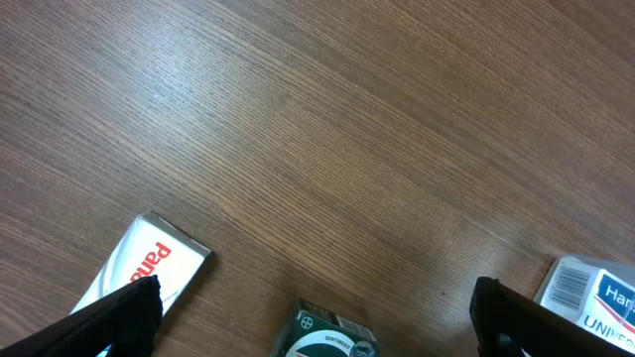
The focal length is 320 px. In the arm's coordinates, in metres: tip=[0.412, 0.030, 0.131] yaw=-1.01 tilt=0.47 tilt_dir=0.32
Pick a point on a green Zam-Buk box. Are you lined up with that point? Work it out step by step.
Green Zam-Buk box: pixel (318, 335)
Where the gripper would land: (292, 225)
Offset right in the picture ≈ 0.017 m
Offset up in the picture ≈ -0.070 m
Picture right, in the arm's axes = (cos(yaw), sin(yaw)) = (cos(-1.01), sin(-1.01)) = (0.532, -0.847)
Picture up, in the arm's axes = (-sin(yaw), cos(yaw)) = (0.847, 0.532)
Move = offset right × picture right + offset up × picture up = 0.017 × (0.532, -0.847) + (-0.070) × (0.847, 0.532) = (-0.050, -0.052) m
Goal = tip + move = (0.412, 0.030) + (-0.050, -0.052) = (0.362, -0.022) m
Length of the move = √((-0.050)² + (-0.052)²) = 0.072 m
Lined up (within 0.02 m)? 0.072 ≥ 0.02, so no
